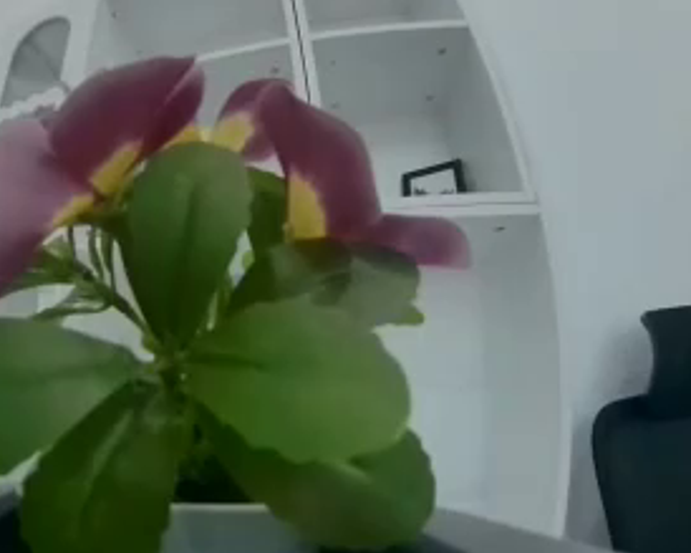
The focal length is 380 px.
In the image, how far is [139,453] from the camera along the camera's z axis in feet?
0.170

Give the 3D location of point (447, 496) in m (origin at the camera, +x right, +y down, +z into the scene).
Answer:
(0.210, 0.385, 0.676)

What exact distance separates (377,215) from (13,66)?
98.6 cm

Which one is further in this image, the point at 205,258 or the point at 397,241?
the point at 397,241

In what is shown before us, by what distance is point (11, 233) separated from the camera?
0.157 ft

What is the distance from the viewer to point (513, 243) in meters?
0.613

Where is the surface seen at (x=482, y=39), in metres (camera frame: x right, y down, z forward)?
(0.238, -0.362, 0.591)

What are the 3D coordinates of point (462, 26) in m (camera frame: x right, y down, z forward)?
(0.213, -0.389, 0.598)

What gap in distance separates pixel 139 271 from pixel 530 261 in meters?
0.581

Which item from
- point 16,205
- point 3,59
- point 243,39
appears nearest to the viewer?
point 16,205

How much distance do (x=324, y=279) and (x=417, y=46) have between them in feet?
2.266

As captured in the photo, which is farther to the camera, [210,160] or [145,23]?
[145,23]

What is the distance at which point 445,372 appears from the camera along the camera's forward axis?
727mm

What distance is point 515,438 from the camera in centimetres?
58.4

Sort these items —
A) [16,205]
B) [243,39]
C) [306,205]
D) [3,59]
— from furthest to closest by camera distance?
[243,39], [3,59], [306,205], [16,205]

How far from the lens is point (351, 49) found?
61.9 cm

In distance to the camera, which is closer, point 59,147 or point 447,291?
point 59,147

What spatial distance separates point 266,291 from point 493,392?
2.305 ft

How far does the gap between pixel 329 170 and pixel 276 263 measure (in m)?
0.023

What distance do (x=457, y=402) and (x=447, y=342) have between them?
0.110 meters

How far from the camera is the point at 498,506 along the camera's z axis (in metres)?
0.611

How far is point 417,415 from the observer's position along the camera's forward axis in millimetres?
712

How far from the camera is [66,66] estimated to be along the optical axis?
1.848 ft
